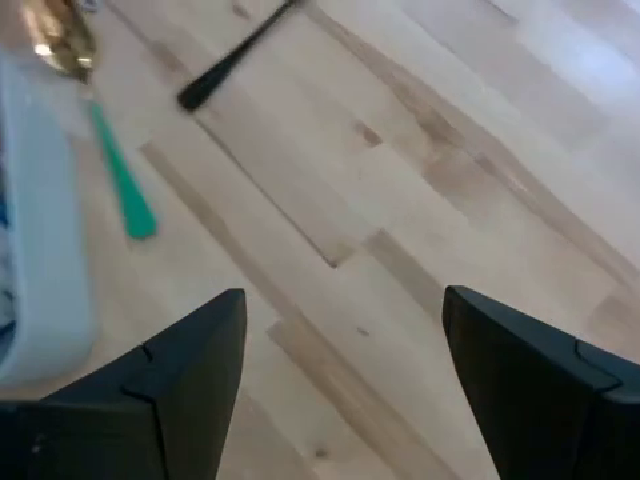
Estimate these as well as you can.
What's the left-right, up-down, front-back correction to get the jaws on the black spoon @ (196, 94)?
Move the gripper 0.10 m left, 0.04 m up and 0.23 m forward.
